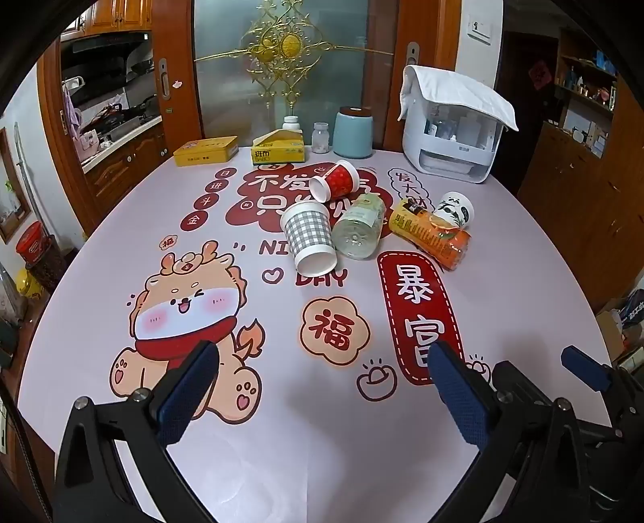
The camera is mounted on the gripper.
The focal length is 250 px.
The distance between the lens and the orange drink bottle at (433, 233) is 33 centimetres.
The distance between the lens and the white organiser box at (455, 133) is 51 centimetres.
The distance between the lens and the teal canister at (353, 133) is 57 centimetres.
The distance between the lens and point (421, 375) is 24 centimetres.
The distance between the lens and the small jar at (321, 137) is 61 centimetres.
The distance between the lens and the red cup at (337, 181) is 43 centimetres.
